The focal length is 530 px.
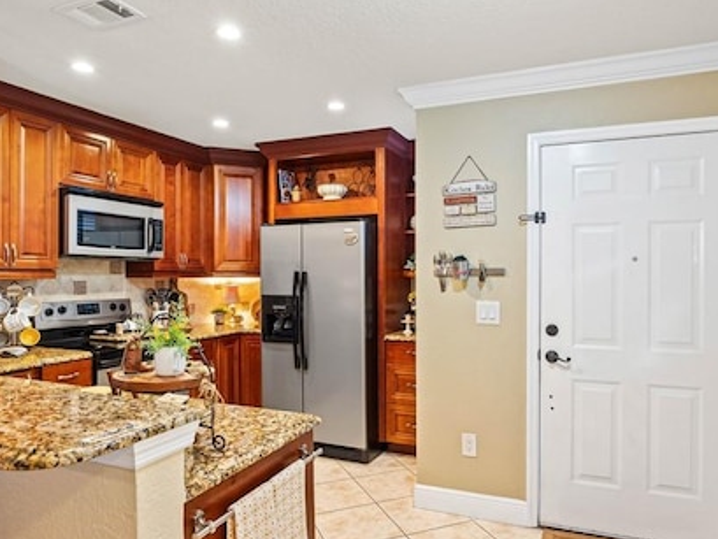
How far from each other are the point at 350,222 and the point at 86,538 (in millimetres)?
2917

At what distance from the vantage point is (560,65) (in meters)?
2.59

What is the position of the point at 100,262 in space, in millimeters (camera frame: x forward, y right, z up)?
(3990, -1900, 51)

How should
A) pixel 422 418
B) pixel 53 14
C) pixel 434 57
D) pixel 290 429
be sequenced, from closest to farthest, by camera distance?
pixel 290 429, pixel 53 14, pixel 434 57, pixel 422 418

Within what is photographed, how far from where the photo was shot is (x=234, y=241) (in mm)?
4493

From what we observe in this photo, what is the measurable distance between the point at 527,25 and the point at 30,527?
2.32 metres

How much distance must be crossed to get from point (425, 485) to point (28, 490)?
2.32 m

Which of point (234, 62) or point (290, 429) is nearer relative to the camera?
point (290, 429)

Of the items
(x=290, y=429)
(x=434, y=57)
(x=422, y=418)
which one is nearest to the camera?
(x=290, y=429)

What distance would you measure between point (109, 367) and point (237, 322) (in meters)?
1.51

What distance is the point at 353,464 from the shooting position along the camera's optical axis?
376cm

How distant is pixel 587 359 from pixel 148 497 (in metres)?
2.25

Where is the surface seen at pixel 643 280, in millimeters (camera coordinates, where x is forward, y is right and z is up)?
(2540, 1374, -51)

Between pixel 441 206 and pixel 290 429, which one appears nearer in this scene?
pixel 290 429

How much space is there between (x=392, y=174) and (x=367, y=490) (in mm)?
2205

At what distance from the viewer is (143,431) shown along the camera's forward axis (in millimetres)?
949

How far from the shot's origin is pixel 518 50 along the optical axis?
2.43 meters

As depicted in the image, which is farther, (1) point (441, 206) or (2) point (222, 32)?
(1) point (441, 206)

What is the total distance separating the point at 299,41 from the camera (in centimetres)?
235

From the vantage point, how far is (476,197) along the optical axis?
2862mm

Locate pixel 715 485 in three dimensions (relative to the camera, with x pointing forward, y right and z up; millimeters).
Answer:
(2444, 1662, -1006)

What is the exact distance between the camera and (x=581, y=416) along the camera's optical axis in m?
2.67

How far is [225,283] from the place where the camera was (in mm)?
4935
